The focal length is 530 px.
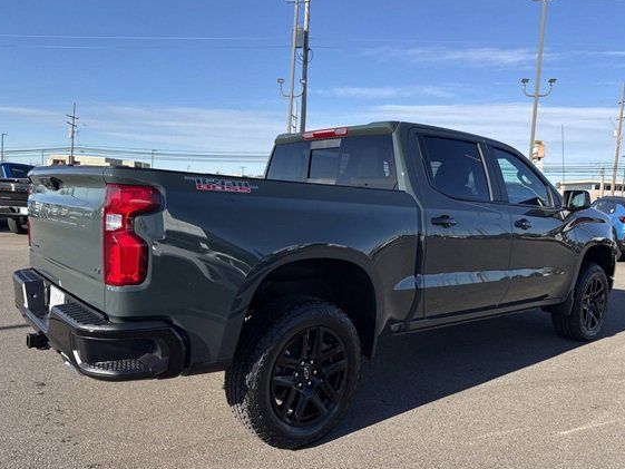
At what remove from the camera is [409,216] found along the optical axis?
141 inches

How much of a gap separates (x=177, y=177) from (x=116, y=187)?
29cm

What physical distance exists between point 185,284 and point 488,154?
2.98 metres

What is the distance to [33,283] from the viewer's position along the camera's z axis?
3.41 meters

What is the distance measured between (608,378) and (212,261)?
12.3 feet

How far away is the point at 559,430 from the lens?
11.4ft

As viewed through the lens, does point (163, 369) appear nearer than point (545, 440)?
Yes

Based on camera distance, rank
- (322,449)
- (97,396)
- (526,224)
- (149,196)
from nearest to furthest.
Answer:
(149,196) → (322,449) → (97,396) → (526,224)

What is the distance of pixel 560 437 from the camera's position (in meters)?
3.39

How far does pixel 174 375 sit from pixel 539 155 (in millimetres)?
18774

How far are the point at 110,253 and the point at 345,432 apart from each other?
1830 millimetres

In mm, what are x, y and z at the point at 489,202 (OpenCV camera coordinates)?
(1439, -263, 4323)

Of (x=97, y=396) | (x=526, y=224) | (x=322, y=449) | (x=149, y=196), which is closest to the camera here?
(x=149, y=196)

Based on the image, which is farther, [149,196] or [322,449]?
[322,449]

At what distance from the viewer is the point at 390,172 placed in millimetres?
3830

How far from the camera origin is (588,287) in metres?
5.69

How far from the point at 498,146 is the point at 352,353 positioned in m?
2.42

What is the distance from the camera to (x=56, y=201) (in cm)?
319

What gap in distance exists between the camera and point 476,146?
4.41 metres

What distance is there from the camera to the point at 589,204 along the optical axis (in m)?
5.06

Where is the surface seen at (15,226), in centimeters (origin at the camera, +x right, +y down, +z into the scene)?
(-749, -20, 1339)

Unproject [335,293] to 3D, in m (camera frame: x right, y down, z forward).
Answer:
(0.16, 0.40, 3.64)

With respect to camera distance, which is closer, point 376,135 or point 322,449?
point 322,449
